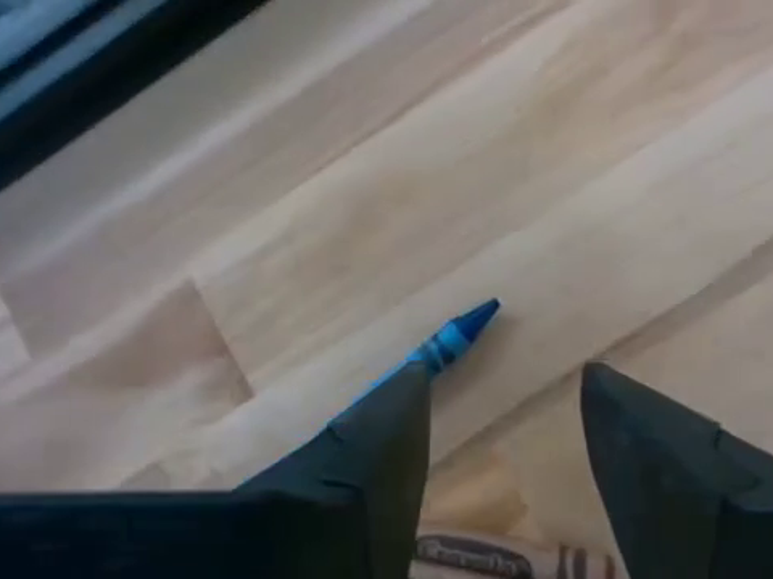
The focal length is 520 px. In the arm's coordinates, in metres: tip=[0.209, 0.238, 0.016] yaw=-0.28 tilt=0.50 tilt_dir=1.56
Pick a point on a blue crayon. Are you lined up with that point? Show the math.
Blue crayon: at (453, 340)
Going straight down, the gripper lands at: (513, 381)
Gap right in the picture ≈ -0.014 m
Gap up in the picture ≈ 0.010 m
Picture right, in the arm's axes = (cos(yaw), sin(yaw)) = (cos(-0.28), sin(-0.28)) = (0.961, -0.276)
Picture up, in the arm's axes = (-sin(yaw), cos(yaw)) = (0.276, 0.961)
Move = gap right · picture right + gap up · picture up = -0.014 · (0.961, -0.276) + 0.010 · (0.276, 0.961) = (-0.011, 0.013) m
Target = tip + move = (0.209, 0.238) + (-0.011, 0.013) = (0.198, 0.251) m
Distance to move = √((-0.011)² + 0.013²) = 0.017 m
Lined up (within 0.02 m)? 0.017 < 0.02, so yes
